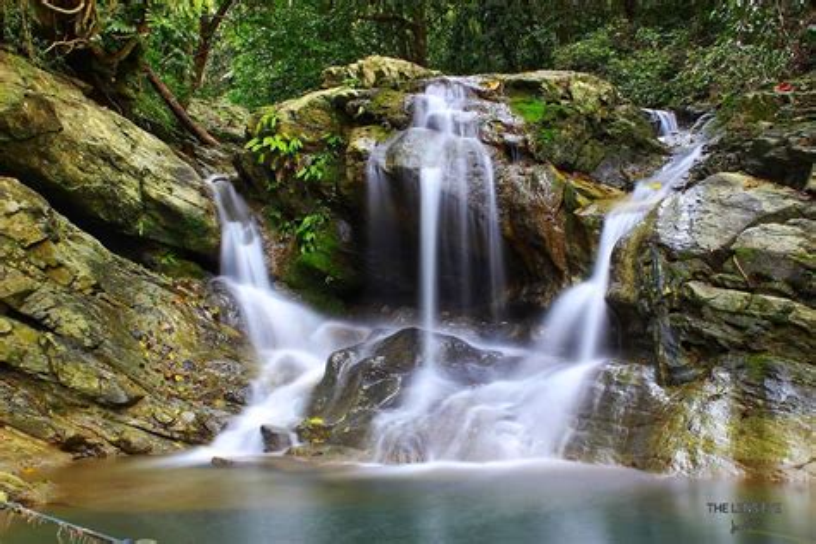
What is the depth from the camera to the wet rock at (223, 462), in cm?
672.9
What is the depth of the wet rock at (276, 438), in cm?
733.6
